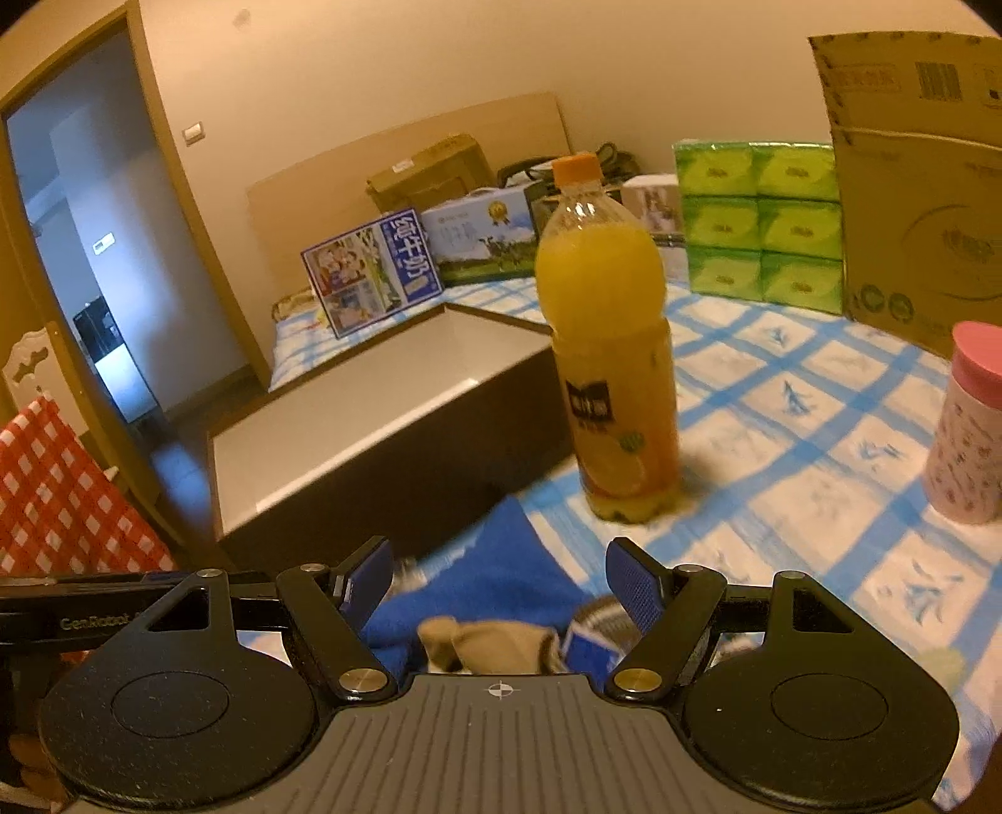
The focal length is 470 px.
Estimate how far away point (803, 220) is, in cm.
51.0
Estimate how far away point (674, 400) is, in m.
0.330
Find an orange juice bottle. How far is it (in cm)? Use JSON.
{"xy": [600, 278], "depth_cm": 27.5}
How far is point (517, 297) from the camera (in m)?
0.919
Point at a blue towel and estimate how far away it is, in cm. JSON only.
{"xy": [506, 578], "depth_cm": 31.9}
